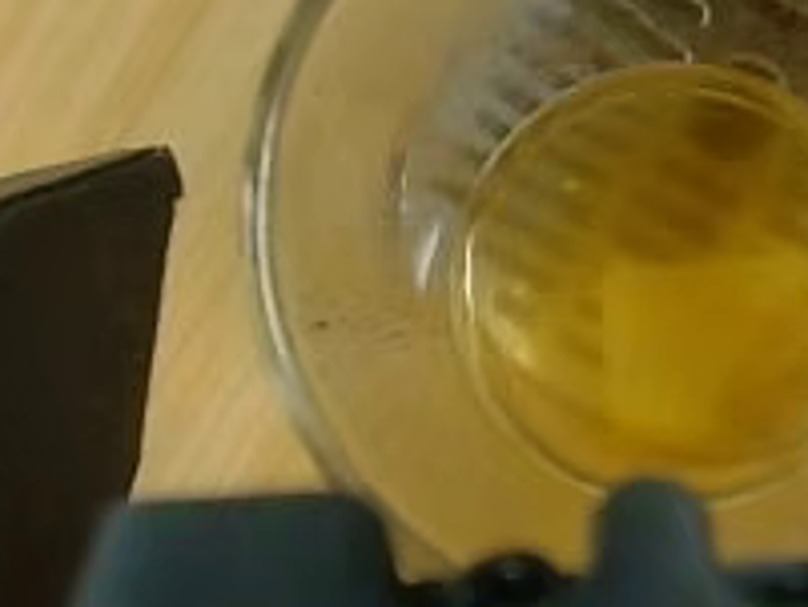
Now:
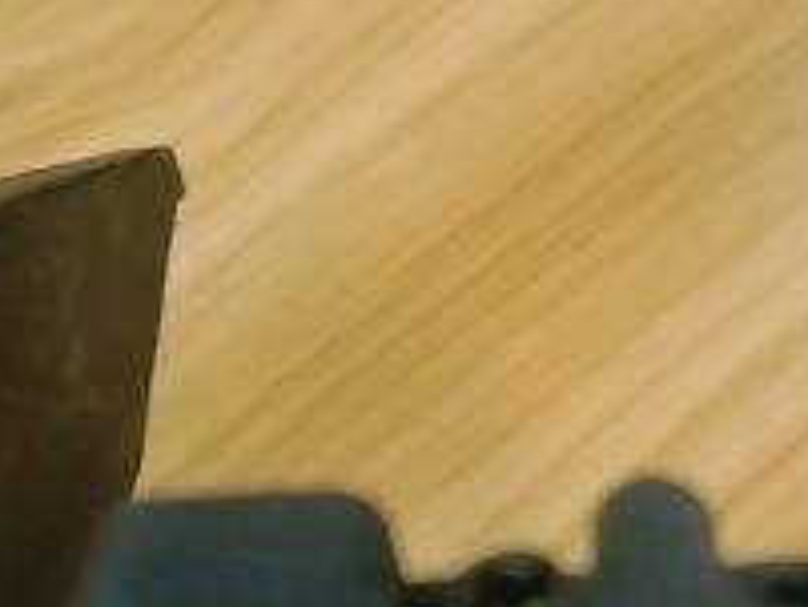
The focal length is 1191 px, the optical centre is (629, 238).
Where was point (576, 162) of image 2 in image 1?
out of view
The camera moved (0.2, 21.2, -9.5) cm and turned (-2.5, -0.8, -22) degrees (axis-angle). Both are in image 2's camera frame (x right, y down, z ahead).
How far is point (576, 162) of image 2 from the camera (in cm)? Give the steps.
Same point in image 1: out of view, so can't triangulate
Depth ≈ 27.5 cm
